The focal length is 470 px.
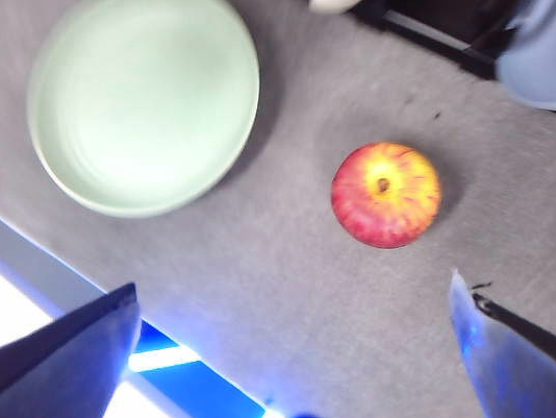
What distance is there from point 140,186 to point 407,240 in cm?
21.9

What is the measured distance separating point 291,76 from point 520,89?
0.560 ft

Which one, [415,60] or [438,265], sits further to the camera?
[415,60]

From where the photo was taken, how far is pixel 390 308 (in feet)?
1.121

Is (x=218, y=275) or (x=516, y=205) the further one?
(x=218, y=275)

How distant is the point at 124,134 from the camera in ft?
1.301

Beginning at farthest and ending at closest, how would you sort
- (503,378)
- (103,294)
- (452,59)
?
(103,294)
(452,59)
(503,378)

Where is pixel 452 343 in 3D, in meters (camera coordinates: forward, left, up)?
(0.329, -0.124, -0.095)

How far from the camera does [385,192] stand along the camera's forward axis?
297 millimetres

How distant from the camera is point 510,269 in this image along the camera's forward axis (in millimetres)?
326

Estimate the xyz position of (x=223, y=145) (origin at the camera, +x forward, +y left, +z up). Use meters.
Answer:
(0.372, 0.043, 0.050)

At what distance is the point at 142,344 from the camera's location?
381mm

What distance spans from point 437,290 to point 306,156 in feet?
0.461

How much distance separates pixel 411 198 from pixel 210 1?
23.2 centimetres

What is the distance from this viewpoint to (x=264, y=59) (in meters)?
0.387

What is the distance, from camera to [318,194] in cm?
36.4

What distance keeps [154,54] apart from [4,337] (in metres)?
0.272

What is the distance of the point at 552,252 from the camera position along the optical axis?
0.321 metres

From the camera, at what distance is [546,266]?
0.321 meters

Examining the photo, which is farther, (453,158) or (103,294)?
(103,294)

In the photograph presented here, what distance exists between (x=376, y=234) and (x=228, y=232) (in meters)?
0.131

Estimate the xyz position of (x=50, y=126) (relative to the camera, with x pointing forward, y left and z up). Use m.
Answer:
(0.401, 0.189, 0.069)

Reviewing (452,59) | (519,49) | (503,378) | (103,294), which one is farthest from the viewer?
(103,294)
